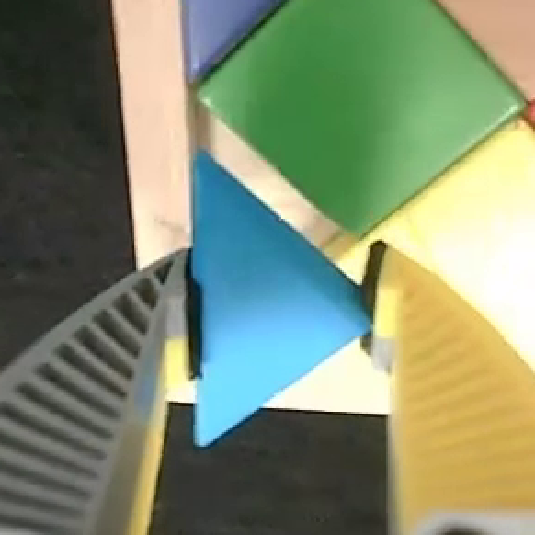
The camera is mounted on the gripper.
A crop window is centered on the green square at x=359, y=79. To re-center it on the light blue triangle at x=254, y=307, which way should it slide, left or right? left
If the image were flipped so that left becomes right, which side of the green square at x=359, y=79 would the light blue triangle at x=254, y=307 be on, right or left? right
